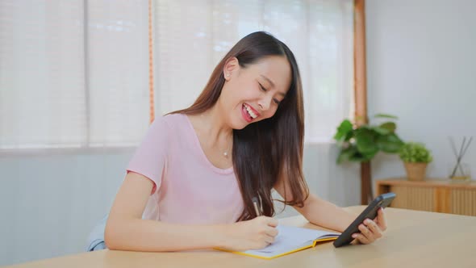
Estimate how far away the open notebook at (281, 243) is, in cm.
123.5
